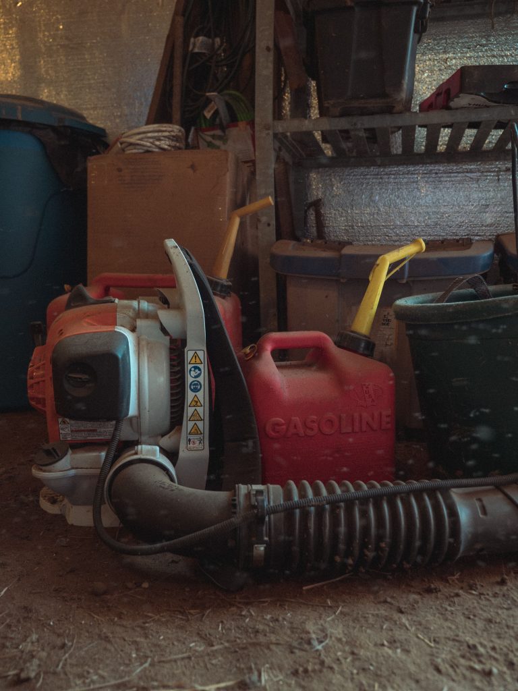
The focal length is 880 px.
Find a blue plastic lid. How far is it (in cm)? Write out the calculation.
Location: (369, 254)
Opposite edges: (270, 258), (492, 258)
Size in the image = 492 - 270 = 222 px
Physical size: about 46.2 cm
Depth = focal length * physical size / size in the image = 880 * 46.2 / 222 = 183.1 cm
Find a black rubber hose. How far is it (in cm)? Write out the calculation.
Location: (156, 546)
Opposite edges: (95, 489), (228, 532)
Size in the image = sqrt((228 - 95)^2 + (532 - 489)^2) = 140 px
Physical size: about 20.4 cm
Depth = focal length * physical size / size in the image = 880 * 20.4 / 140 = 128.2 cm
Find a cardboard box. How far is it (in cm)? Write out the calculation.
Location: (160, 208)
Opposite edges: (89, 229), (243, 183)
Size in the image = sqrt((243 - 89)^2 + (229 - 183)^2) = 161 px
Physical size: about 37.3 cm
Depth = focal length * physical size / size in the image = 880 * 37.3 / 161 = 203.9 cm
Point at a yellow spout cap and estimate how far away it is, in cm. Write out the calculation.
Location: (378, 283)
Opposite edges: (352, 330), (418, 237)
Size in the image = sqrt((418 - 352)^2 + (330 - 237)^2) = 114 px
Physical size: about 21.1 cm
Depth = focal length * physical size / size in the image = 880 * 21.1 / 114 = 162.9 cm
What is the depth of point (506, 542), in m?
1.336
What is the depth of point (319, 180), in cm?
245.5
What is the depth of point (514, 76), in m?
1.765
